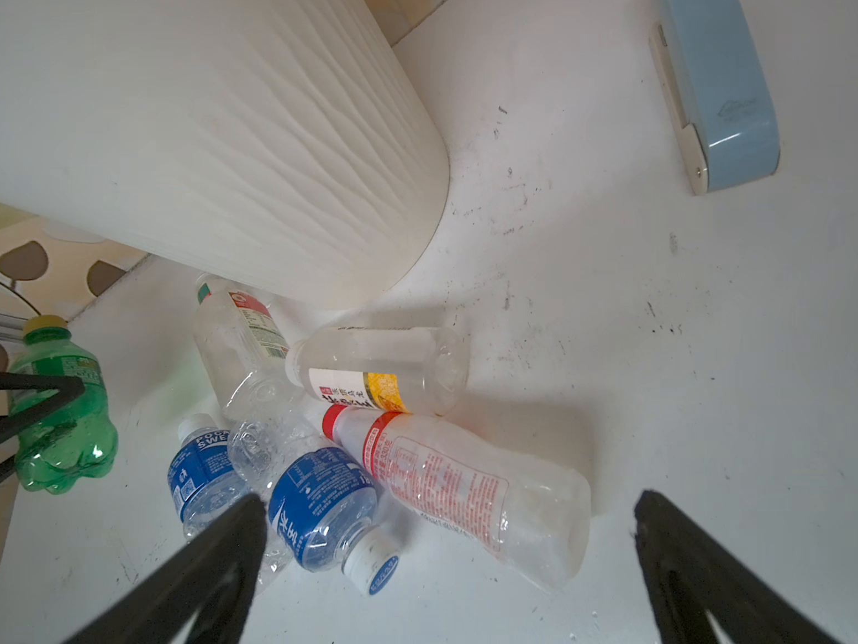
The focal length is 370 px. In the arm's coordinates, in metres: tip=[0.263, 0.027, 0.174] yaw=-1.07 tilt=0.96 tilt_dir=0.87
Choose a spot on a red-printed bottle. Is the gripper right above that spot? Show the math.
Red-printed bottle: at (499, 495)
Going straight down, the gripper lands at: (545, 493)
Gap right in the picture ≈ -0.023 m
Gap up in the picture ≈ -0.001 m
Picture right, in the arm's axes = (cos(yaw), sin(yaw)) = (cos(-1.07), sin(-1.07)) = (0.480, -0.877)
Picture up, in the arm's axes = (-sin(yaw), cos(yaw)) = (0.877, 0.480)
Move = gap right × picture right + gap up × picture up = -0.023 × (0.480, -0.877) + (-0.001) × (0.877, 0.480) = (-0.012, 0.020) m
New position = tip + move = (0.263, 0.027) + (-0.012, 0.020) = (0.251, 0.047) m
Length of the move = √((-0.012)² + 0.020²) = 0.023 m
Lined up (within 0.02 m)? 0.023 ≥ 0.02, so no
